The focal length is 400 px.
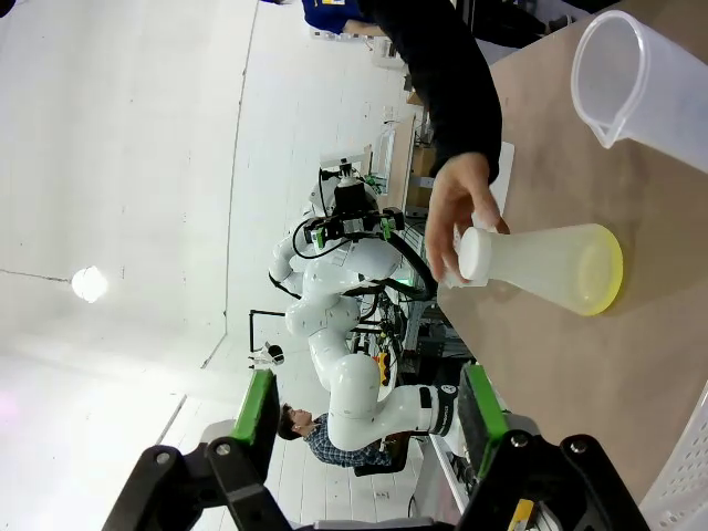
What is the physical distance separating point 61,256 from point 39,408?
6.800ft

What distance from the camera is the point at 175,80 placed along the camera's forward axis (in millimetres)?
3544

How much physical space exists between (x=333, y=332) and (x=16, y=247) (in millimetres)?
4836

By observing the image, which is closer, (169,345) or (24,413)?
(24,413)

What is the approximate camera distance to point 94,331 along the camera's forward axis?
3.849 m

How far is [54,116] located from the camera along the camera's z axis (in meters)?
3.355

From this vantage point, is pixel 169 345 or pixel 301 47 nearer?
pixel 301 47

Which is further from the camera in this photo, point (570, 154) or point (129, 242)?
point (129, 242)

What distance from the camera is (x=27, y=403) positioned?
248.8cm

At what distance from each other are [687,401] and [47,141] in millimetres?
5212

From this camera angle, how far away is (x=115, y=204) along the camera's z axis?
150.67 inches

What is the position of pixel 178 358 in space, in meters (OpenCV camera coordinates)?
(-1.870, 0.913, 3.867)

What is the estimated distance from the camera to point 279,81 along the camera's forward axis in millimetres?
3710

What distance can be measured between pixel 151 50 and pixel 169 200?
1690 mm

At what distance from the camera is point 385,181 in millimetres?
2161

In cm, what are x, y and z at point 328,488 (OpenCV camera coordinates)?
(-19.6, 150.0, 249.8)

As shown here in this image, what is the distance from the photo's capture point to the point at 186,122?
370.0 cm
